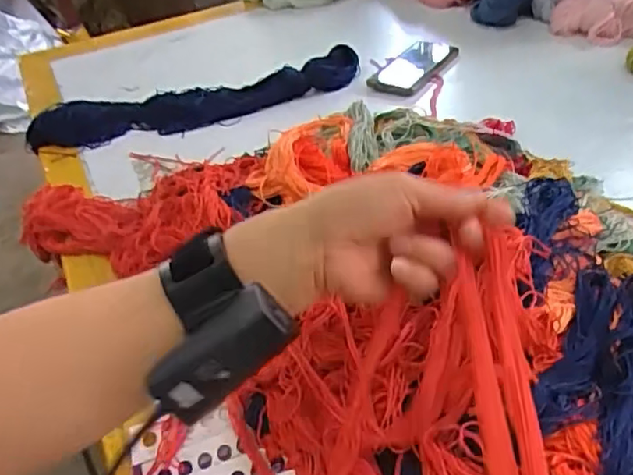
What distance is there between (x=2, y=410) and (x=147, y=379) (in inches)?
3.63

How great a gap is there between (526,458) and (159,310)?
0.209 metres

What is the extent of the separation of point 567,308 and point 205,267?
24.1cm

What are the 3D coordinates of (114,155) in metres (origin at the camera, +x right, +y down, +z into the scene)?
(-0.270, -0.111, 0.837)

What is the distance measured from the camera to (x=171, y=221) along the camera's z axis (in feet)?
1.845

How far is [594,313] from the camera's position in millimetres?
373

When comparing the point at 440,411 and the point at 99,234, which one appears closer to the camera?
the point at 440,411

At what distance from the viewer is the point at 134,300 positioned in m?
0.316

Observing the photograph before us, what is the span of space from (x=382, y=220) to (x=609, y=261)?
0.742 ft

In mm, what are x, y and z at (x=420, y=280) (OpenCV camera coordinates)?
(59, 24, 321)

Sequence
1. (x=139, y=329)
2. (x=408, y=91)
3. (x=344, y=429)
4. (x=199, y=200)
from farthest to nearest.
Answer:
1. (x=408, y=91)
2. (x=199, y=200)
3. (x=344, y=429)
4. (x=139, y=329)

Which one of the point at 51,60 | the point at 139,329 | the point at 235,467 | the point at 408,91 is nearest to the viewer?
the point at 139,329

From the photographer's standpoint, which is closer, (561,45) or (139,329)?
(139,329)

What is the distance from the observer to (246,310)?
27.3 centimetres

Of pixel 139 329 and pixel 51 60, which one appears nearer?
pixel 139 329

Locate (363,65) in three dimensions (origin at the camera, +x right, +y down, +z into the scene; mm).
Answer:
(75, -264, 902)

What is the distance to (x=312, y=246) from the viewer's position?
1.000ft

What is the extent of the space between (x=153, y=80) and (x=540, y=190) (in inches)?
37.00

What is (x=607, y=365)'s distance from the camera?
0.342m

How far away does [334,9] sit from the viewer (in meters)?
1.114

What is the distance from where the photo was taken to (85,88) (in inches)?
46.36

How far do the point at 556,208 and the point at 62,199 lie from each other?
0.531 meters

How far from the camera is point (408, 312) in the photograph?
1.301ft
